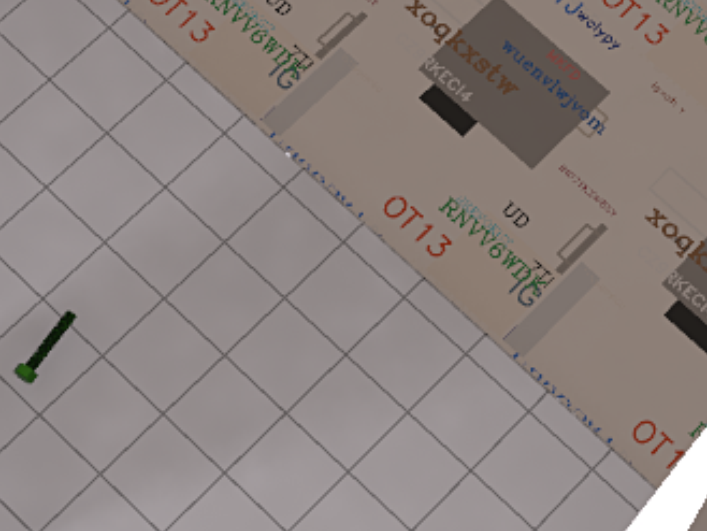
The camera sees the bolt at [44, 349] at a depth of 926 mm.
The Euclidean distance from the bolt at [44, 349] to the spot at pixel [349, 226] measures 157 mm.
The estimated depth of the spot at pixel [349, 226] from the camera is 962 mm.
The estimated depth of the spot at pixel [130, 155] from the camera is 969 mm.
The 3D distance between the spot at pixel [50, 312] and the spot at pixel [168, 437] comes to 83 mm.
